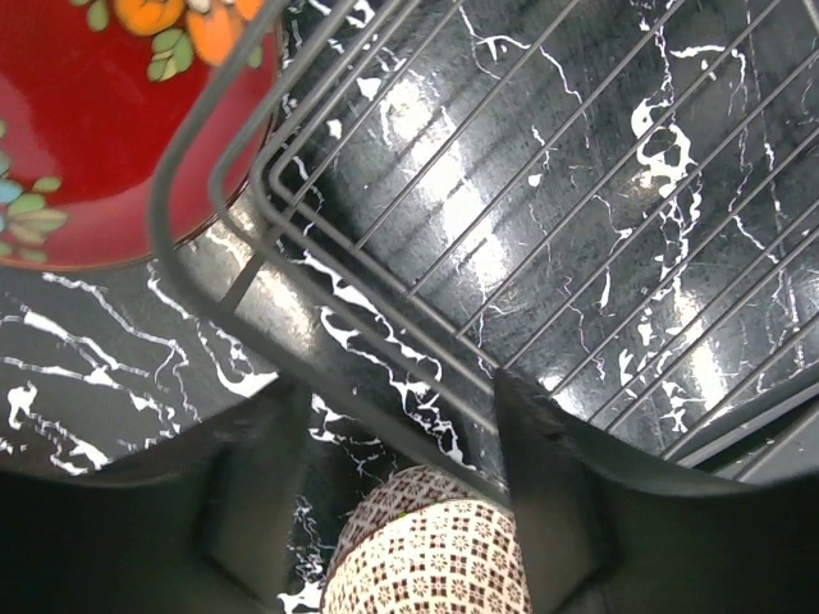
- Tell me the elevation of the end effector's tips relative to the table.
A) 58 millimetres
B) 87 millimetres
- B) 87 millimetres
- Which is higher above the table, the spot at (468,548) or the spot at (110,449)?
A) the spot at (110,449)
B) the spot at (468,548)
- B) the spot at (468,548)
